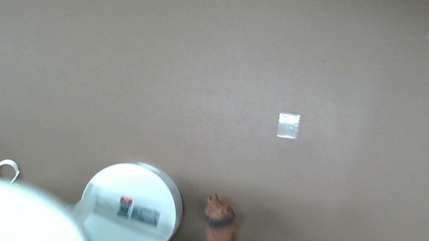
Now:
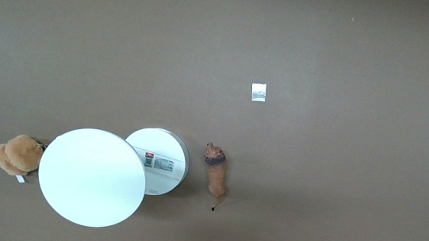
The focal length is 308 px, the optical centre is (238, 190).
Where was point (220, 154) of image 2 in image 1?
[227, 212]
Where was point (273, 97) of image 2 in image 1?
[308, 134]
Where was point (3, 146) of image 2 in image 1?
out of view
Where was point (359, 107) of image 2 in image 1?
[426, 157]
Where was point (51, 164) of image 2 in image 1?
out of view
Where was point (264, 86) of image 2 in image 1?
[296, 117]
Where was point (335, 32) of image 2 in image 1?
[402, 53]
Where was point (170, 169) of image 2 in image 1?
[153, 222]
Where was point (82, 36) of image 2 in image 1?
[46, 28]
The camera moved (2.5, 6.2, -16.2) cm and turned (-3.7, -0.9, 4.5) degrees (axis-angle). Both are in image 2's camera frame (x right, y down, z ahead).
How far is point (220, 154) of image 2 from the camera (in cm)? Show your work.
In image 1: (227, 212)
Lens distortion: small
Without the rotation = (227, 212) rotated by (3.7, 0.9, -4.5) degrees = (233, 193)
Parallax in y = 193 − 154 = 39 px
Pixels from centre = 193 − 190 = 3 px
Depth = (focal length × move down − pixels from centre × move ahead) ÷ parallax = (308 × 6.2 − 3 × (-16.2)) ÷ 39 = (1909.6 − (-48.6)) ÷ 39 = 1958.2 ÷ 39 = 50.2 cm
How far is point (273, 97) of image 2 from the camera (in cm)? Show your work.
In image 1: (308, 134)
Lens distortion: small
Without the rotation = (308, 134) rotated by (3.7, 0.9, -4.5) degrees = (309, 107)
Parallax in x = 309 − 273 = 36 px
Pixels from centre = 309 − 238 = 71 px
Depth = (focal length × move right − pixels from centre × move ahead) ÷ parallax = (308 × 2.5 − 71 × (-16.2)) ÷ 36 = (770 − (-1150.2)) ÷ 36 = 1920.2 ÷ 36 = 53.3 cm
